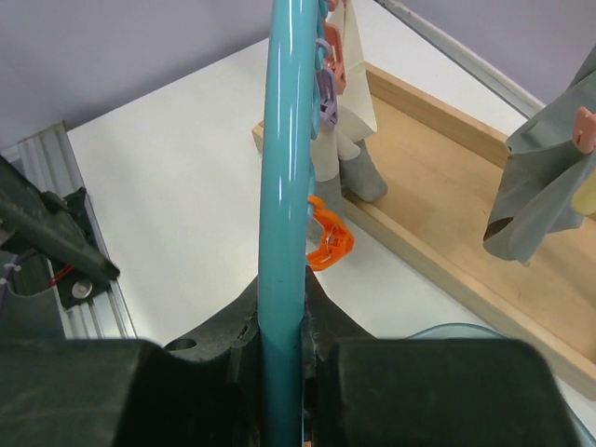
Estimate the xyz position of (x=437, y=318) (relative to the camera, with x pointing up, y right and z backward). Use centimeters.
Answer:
(-11.9, 17.7, -47.2)

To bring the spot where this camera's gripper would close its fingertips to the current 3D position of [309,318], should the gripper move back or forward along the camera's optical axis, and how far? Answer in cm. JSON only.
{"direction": "back", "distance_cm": 5.9}

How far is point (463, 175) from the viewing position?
0.564 meters

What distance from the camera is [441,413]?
0.030 meters

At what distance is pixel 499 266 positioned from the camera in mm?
492

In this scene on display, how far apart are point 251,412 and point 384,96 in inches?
25.09

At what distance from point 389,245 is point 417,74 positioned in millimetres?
371

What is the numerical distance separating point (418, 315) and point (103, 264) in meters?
0.407

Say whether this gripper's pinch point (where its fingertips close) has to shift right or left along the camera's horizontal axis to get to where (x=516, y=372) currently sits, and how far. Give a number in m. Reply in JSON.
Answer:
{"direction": "right", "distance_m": 0.024}

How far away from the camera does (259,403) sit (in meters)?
0.100

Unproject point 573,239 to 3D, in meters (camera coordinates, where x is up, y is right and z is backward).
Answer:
(-0.019, 0.375, -0.499)

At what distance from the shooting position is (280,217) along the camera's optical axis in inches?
3.52

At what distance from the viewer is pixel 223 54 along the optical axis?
2.548 feet

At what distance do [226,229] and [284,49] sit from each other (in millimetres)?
487

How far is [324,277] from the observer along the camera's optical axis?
513 mm

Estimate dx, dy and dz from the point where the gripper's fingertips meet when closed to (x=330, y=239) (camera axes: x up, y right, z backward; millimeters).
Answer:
(11, 23, -71)

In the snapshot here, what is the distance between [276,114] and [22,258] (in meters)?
0.638

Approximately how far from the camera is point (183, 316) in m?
0.506

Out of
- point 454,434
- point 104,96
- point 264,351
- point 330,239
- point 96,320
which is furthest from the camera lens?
point 104,96

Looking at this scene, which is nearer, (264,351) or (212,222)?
(264,351)

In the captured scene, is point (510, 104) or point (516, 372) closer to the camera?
point (516, 372)

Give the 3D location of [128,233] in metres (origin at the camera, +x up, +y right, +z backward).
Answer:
(-0.011, -0.270, -0.578)

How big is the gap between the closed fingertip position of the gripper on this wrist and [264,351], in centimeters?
5.9

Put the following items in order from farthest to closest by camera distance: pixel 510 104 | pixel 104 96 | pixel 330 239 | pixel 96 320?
pixel 104 96
pixel 510 104
pixel 96 320
pixel 330 239

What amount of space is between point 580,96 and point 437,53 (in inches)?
18.34

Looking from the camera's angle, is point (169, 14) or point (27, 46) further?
point (169, 14)

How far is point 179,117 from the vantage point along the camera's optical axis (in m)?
0.688
